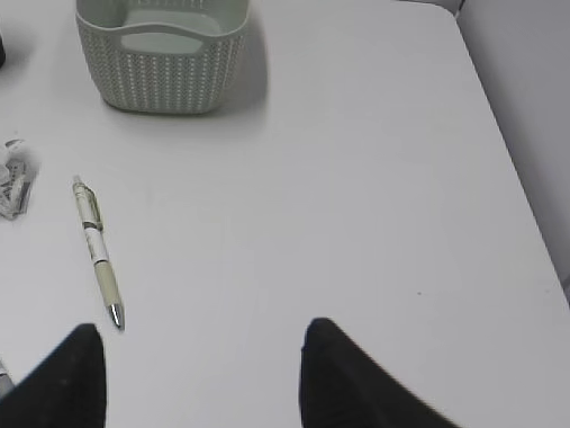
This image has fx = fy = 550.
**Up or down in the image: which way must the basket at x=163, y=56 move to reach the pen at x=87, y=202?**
down

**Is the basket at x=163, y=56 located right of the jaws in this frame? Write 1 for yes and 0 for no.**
0

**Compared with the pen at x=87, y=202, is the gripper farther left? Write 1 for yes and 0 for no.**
0

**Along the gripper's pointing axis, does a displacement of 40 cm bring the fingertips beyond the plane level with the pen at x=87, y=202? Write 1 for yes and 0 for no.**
1

